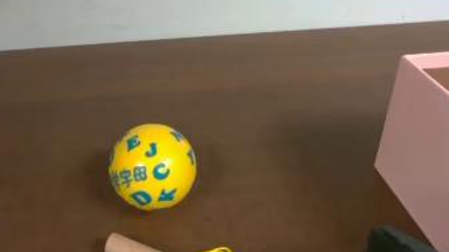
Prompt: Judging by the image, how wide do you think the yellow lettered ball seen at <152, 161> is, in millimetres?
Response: Approx. 62 millimetres

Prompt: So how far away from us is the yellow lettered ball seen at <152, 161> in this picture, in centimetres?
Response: Approx. 30.2 centimetres

